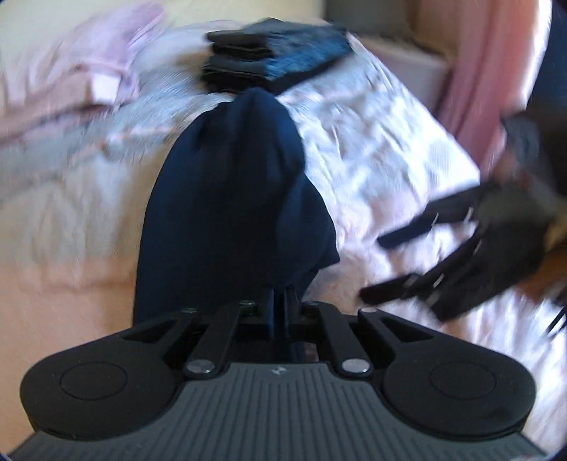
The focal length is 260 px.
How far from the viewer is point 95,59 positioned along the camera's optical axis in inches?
15.83

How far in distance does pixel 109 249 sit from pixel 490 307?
1.532 ft

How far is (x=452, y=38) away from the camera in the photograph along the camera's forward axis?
66.5 centimetres

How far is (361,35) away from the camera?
0.777m

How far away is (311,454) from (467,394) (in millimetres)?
40

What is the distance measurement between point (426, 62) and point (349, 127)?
2.139 ft

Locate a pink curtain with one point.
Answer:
[488, 71]

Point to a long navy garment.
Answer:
(234, 199)

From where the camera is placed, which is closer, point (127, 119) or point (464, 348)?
point (464, 348)

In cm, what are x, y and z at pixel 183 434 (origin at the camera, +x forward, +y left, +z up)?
(3.7, 2.0, -4.0)

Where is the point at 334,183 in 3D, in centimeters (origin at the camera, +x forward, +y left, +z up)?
(31.2, -6.0, 5.7)

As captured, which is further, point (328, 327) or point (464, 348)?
point (328, 327)

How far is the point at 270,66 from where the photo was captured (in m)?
0.452

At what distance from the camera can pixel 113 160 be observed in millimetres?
394

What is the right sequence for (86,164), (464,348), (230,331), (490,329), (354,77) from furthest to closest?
(354,77) → (86,164) → (490,329) → (230,331) → (464,348)

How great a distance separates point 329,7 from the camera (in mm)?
710

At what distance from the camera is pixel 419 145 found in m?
0.358

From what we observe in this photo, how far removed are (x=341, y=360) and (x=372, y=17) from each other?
114.2 cm

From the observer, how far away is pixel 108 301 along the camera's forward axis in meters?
0.246
